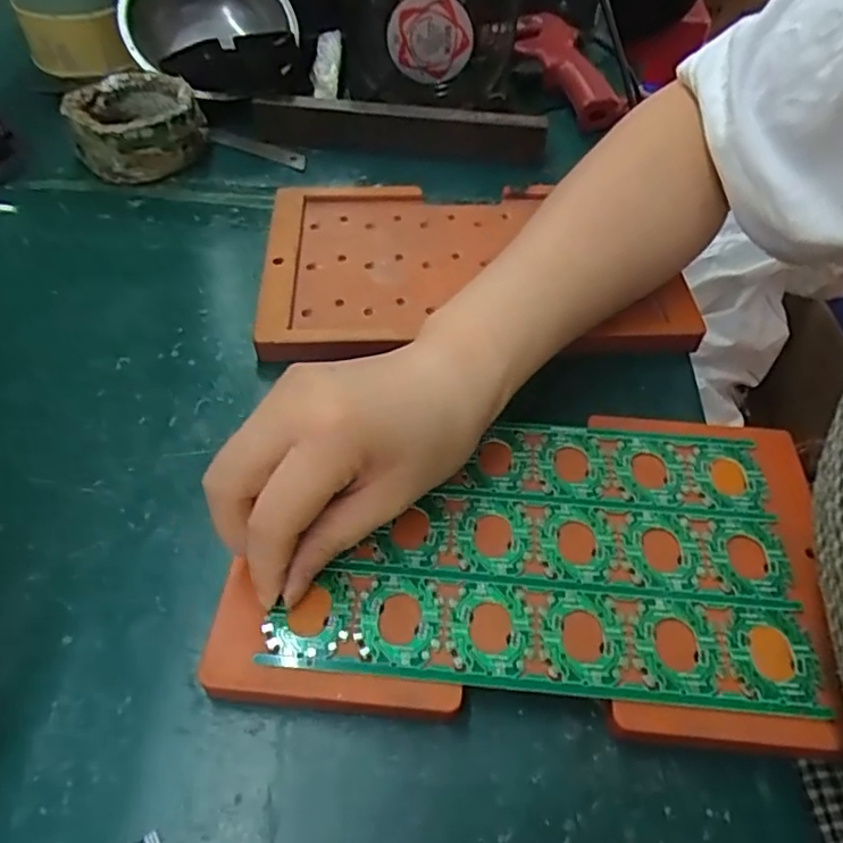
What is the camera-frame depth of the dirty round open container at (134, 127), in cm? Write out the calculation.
Opposite edges: (68, 126), (208, 126)
Physical size across the line of sight ≈ 9.8 cm
Apparent size = 208 - 68 = 140 px
Focal length ≈ 660 px
Depth = focal length × physical size / apparent size = 660 × 9.8 / 140 = 46.2 cm
